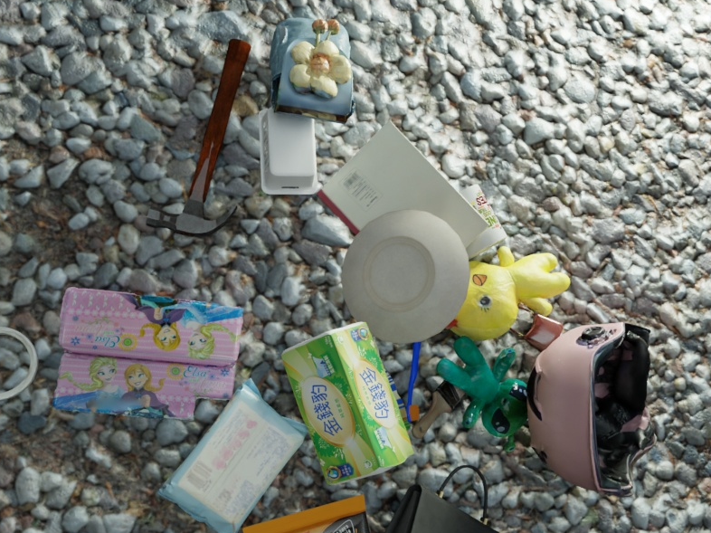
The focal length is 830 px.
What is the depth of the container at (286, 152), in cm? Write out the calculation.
Opposite edges: (289, 113), (289, 195)
Real span across the line of sight ≈ 11.7 cm
Span in the image = 195 - 113 = 82 px
Distance = focal length * real span / span in the image = 830 * 11.7 / 82 = 118.4 cm
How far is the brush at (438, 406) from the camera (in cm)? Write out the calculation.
Opposite edges: (411, 433), (457, 387)
Real span across the line of sight ≈ 9.1 cm
Span in the image = sqrt((457 - 411)^2 + (433 - 387)^2) = 65 px
Distance = focal length * real span / span in the image = 830 * 9.1 / 65 = 116.2 cm
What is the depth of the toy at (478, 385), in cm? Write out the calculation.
Opposite edges: (460, 336), (512, 449)
Real span across the line of sight ≈ 17.4 cm
Span in the image = sqrt((512 - 460)^2 + (449 - 336)^2) = 124 px
Distance = focal length * real span / span in the image = 830 * 17.4 / 124 = 116.5 cm
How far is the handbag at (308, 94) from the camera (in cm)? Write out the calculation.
Opposite edges: (311, 19), (311, 117)
Real span across the line of sight ≈ 13.8 cm
Span in the image = 117 - 19 = 98 px
Distance = focal length * real span / span in the image = 830 * 13.8 / 98 = 116.9 cm
